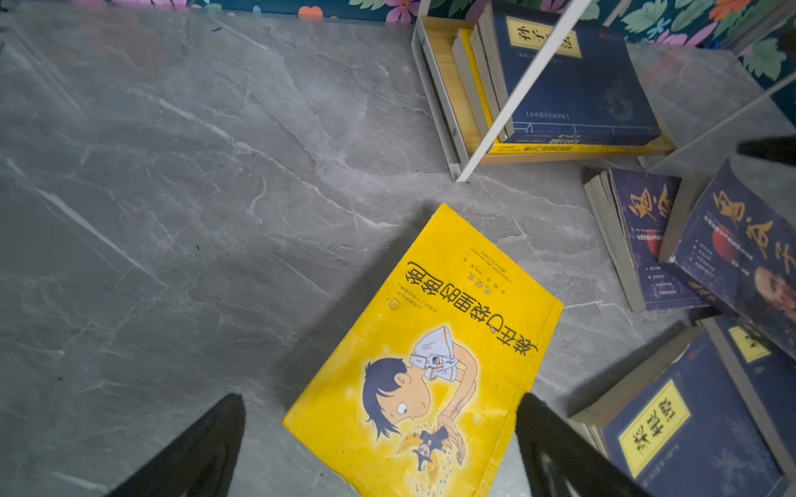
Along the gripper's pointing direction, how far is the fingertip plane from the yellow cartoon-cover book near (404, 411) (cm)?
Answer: 6.7 centimeters
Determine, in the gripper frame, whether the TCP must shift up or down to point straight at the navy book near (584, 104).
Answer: up
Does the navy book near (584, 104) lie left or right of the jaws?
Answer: right
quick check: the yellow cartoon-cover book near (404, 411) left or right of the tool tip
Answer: right
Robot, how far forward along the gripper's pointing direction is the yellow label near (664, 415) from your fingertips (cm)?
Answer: 8.7 centimeters
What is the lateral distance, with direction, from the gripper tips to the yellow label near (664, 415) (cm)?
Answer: right: 24.1 centimeters
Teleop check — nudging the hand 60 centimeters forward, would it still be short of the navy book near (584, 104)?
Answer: no
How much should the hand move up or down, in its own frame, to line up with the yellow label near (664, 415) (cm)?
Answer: down: 13.3 centimeters
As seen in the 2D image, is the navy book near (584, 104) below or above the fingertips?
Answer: above
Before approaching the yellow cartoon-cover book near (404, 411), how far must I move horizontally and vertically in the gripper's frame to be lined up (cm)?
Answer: right: 1.8 centimeters; down: 9.6 centimeters
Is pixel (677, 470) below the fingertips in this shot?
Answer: yes
